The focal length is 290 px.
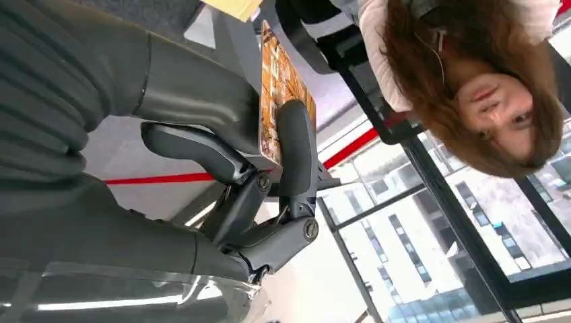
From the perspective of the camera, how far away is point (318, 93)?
275.5 cm
